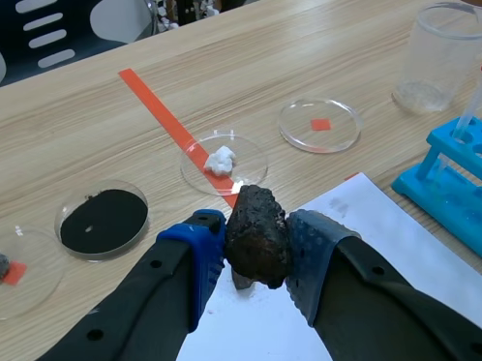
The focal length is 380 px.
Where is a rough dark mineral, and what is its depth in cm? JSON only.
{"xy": [257, 250], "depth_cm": 13.1}
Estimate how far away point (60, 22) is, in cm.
102.0
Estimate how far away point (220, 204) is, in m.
0.372
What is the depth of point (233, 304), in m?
0.309
